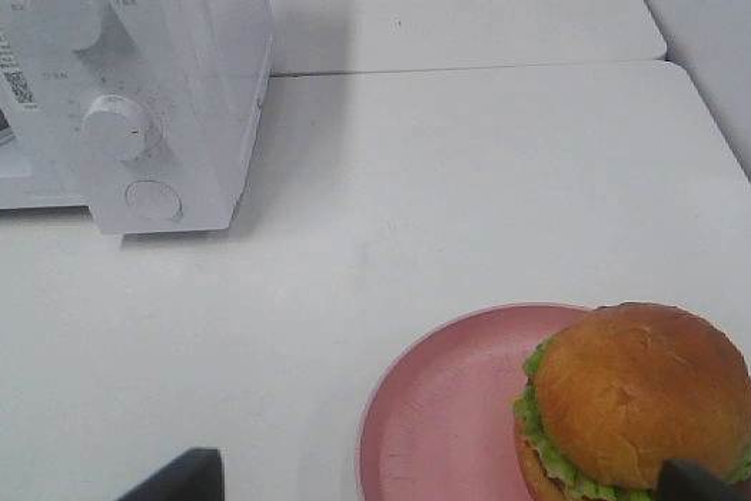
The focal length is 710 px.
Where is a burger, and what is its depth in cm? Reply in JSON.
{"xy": [641, 385], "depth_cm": 31.2}
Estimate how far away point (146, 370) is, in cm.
45.6
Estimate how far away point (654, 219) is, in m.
0.540
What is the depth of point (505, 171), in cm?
58.4
